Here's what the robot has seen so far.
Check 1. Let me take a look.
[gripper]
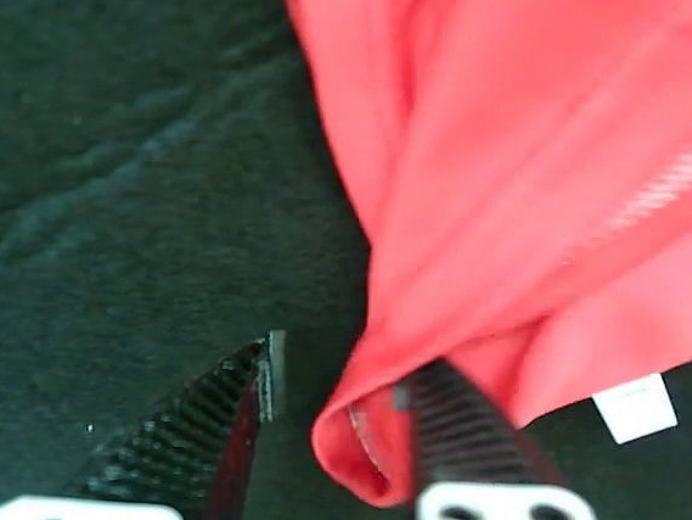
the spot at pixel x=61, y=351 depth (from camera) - 0.14 meters
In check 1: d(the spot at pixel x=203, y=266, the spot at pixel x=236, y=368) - 0.03 meters
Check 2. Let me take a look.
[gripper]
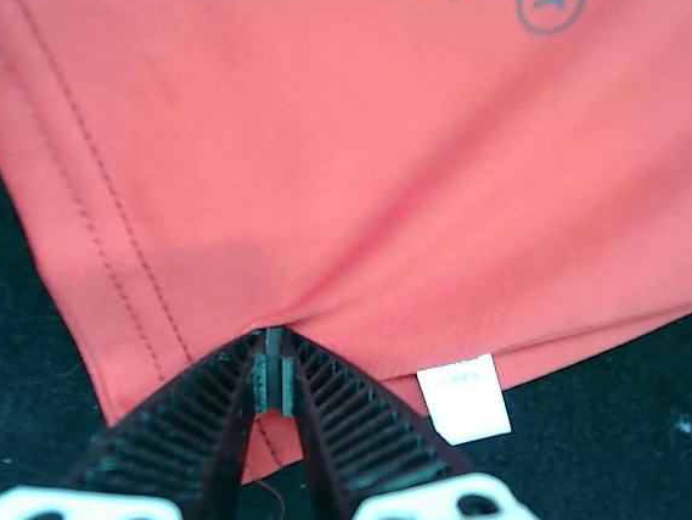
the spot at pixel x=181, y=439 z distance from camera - 0.09 meters
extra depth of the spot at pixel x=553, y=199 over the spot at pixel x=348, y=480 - 0.06 meters
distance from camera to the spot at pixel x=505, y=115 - 0.13 meters
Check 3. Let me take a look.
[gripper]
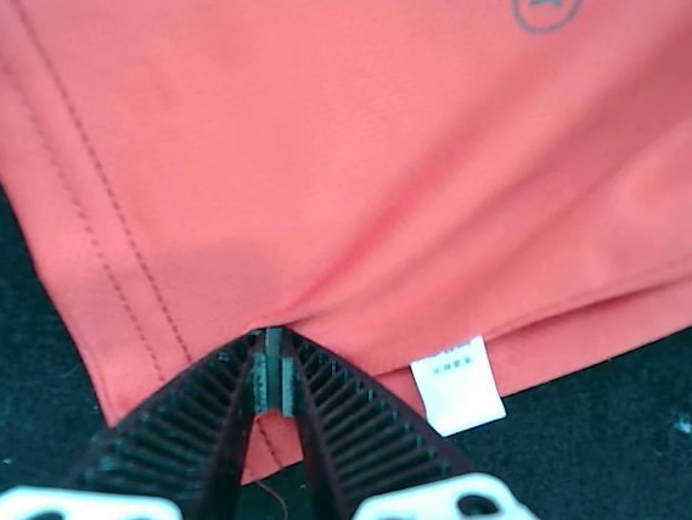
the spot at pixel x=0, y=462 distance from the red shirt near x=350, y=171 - 0.11 meters
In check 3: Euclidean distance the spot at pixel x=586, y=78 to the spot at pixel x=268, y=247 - 0.08 meters
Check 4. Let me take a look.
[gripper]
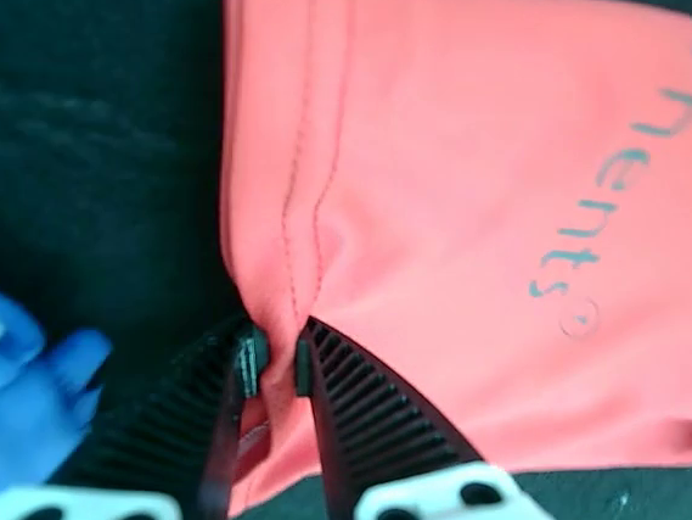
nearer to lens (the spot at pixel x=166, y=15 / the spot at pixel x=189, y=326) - The spot at pixel x=166, y=15
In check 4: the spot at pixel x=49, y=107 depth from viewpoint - 0.11 meters
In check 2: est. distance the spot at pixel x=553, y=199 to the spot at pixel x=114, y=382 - 0.11 meters
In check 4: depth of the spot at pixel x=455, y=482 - 0.08 meters
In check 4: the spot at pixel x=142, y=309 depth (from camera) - 0.15 meters
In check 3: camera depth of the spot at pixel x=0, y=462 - 0.14 meters
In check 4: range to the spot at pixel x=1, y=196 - 0.12 meters
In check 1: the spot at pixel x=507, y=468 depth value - 0.09 meters
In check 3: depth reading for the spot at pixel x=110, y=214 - 0.12 meters
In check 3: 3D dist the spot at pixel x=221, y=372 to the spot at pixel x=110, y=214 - 0.04 meters
